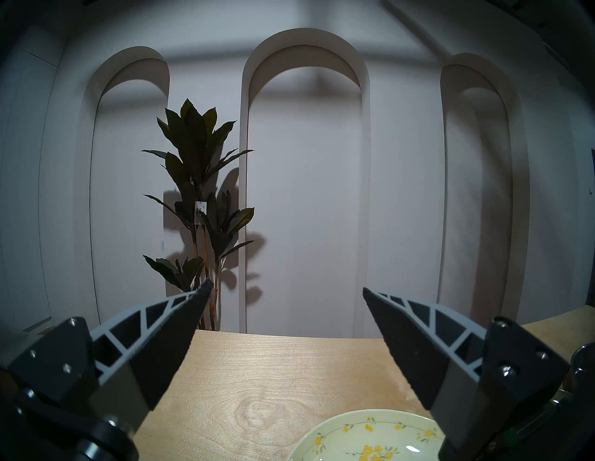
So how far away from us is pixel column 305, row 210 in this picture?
Around 5.1 feet
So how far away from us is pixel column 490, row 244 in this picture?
Around 5.1 feet
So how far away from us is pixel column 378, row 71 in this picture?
Around 4.2 feet
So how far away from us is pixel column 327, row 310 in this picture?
Around 5.2 feet
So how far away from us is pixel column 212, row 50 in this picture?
Around 4.2 feet
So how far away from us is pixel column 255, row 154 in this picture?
Around 5.0 feet
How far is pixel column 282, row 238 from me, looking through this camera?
Around 5.1 feet
